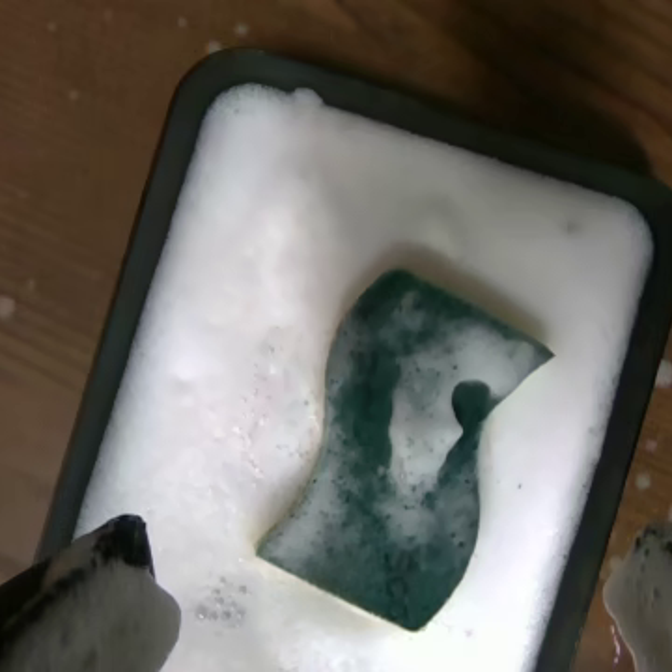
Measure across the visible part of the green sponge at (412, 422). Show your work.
Physical size ≈ 11.4 cm
Endpoints: (340, 598), (463, 299)
Size in pixels = √((463 − 340)² + (598 − 299)²) = 323 px
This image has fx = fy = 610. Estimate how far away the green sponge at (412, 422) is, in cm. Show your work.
Depth = focal length × physical size / size in pixels = 610 × 11.4 / 323 = 21.5 cm
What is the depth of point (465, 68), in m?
0.246
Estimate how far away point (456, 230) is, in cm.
22.5
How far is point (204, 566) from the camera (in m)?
0.221
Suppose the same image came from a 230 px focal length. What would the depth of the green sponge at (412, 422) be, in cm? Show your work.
Depth = focal length × physical size / size in pixels = 230 × 11.4 / 323 = 8.1 cm
